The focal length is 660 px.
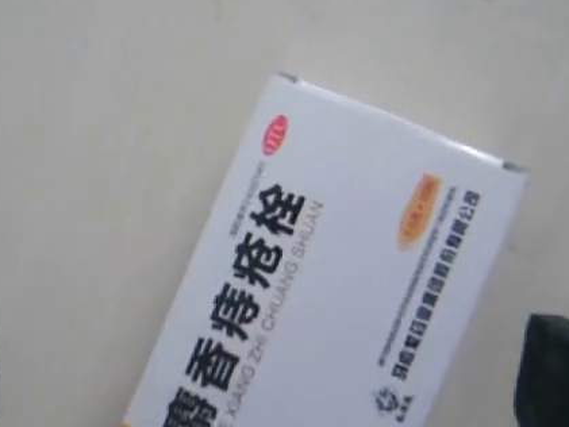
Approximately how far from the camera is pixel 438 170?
5.57 inches

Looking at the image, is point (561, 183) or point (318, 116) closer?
point (318, 116)

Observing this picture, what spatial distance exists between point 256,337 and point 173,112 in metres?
0.07

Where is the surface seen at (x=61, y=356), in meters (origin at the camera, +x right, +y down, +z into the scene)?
(-0.060, 0.038, 0.180)

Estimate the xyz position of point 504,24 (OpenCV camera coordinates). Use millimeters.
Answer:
(56, -48, 170)

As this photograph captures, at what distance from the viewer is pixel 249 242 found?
144 mm

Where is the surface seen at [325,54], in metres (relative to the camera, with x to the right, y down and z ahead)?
(0.011, -0.042, 0.175)

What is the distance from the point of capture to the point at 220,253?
0.14 m

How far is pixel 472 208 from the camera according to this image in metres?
0.14

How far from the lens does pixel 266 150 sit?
146 mm

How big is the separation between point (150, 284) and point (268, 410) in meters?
0.05

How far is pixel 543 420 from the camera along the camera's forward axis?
115mm

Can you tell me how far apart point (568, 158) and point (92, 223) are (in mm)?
124

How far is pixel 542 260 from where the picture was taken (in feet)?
0.56

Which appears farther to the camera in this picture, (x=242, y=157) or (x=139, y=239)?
(x=139, y=239)

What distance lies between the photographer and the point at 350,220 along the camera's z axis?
0.468ft

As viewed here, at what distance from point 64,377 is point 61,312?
0.68 inches

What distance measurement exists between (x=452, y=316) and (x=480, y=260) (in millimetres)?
13

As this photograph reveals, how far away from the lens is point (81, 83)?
181 millimetres

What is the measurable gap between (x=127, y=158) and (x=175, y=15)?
41mm
